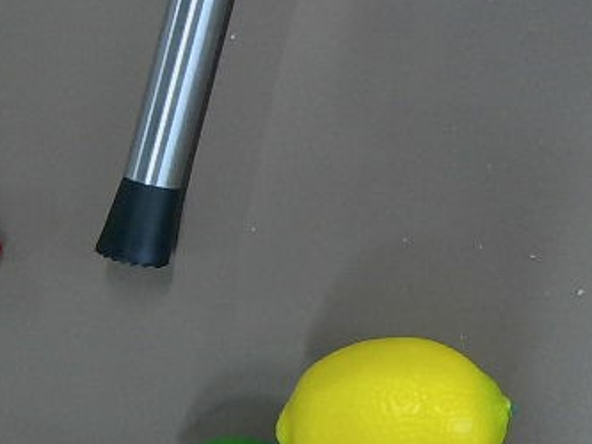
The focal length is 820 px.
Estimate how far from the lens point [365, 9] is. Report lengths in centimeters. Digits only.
35.5

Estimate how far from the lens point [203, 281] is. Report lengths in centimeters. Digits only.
38.5

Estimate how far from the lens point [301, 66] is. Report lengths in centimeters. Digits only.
36.5

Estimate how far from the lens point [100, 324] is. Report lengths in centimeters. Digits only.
40.0

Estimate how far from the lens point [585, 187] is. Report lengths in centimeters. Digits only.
33.4

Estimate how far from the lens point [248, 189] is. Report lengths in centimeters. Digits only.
37.6

